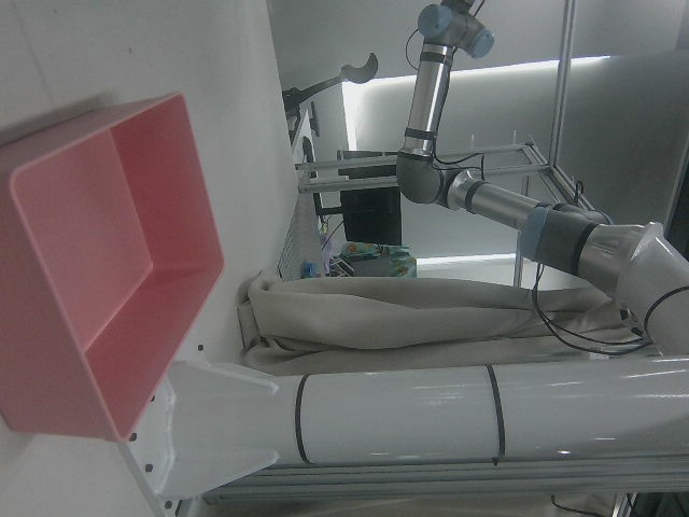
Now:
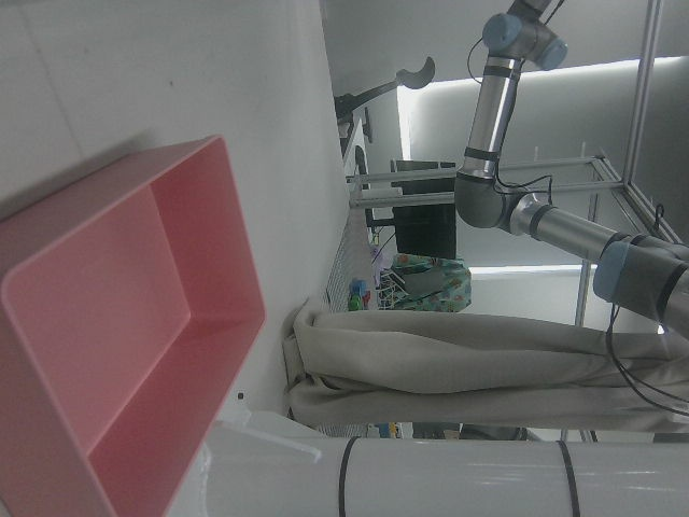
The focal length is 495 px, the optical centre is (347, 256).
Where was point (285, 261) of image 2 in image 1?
[238, 232]
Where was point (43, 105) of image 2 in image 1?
[20, 54]
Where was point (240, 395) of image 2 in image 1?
[200, 347]
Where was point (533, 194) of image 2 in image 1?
[467, 171]
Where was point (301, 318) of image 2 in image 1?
[256, 284]
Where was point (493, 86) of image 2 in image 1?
[429, 71]
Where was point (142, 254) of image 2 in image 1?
[108, 203]
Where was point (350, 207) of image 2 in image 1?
[299, 192]
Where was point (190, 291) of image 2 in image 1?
[151, 243]
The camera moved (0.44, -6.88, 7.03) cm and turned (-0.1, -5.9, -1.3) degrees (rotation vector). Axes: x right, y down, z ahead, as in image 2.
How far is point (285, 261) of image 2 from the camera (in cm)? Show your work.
In image 1: (238, 232)
Lens distortion: small
With the camera's turn undone = (238, 232) rotated by (0.1, 5.9, 1.3) degrees = (291, 230)
Parallax in y = 230 - 261 = -31 px
Pixels from centre = 230 - 256 = -26 px
Depth = (focal length * move down - pixels from centre * move ahead) / parallax = (495 * (-6.88) - (-26) * 7.03) / (-31) = (-3405.6 - (-182.78)) / (-31) = -3222.82 / (-31) = 104.0 cm
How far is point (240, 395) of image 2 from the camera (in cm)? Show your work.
In image 1: (200, 347)
Lens distortion: small
With the camera's turn undone = (200, 347) rotated by (0.1, 5.9, 1.3) degrees = (252, 341)
Parallax in y = 341 - 395 = -54 px
Pixels from centre = 341 - 256 = 85 px
Depth = (focal length * move down - pixels from centre * move ahead) / parallax = (495 * (-6.88) - 85 * 7.03) / (-54) = (-3405.6 - 597.55) / (-54) = -4003.15 / (-54) = 74.1 cm
